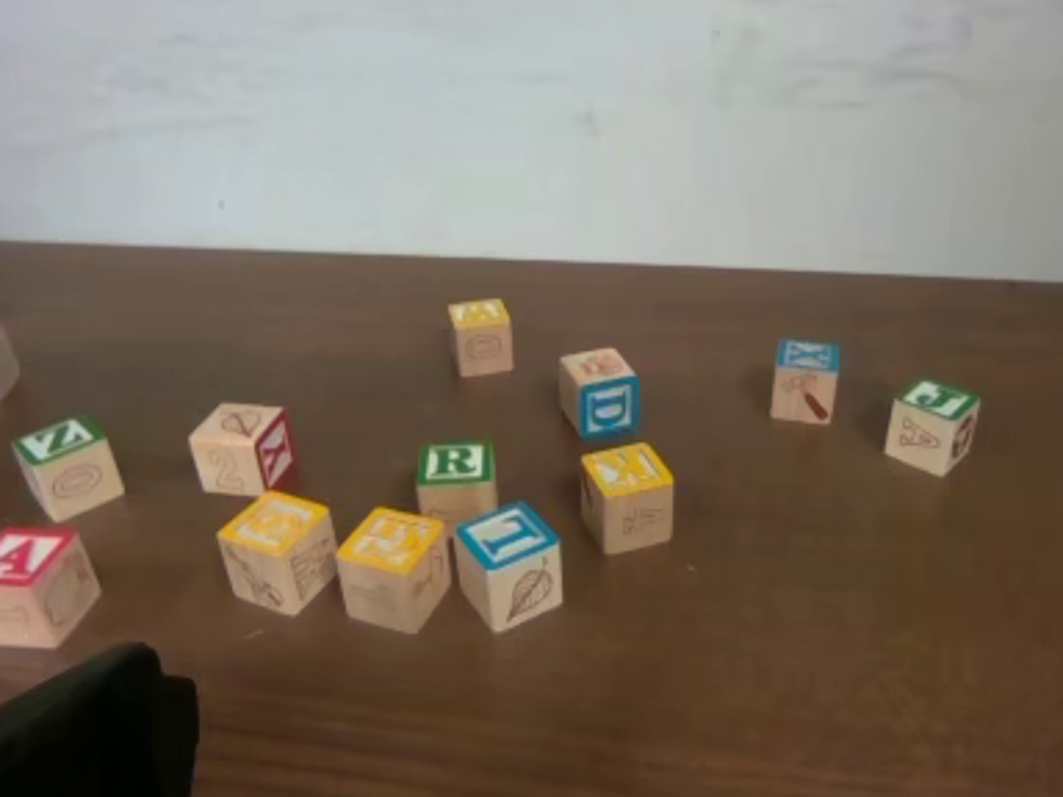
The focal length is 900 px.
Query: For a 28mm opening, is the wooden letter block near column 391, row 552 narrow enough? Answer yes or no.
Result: No
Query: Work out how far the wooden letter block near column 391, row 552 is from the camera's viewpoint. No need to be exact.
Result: 328mm
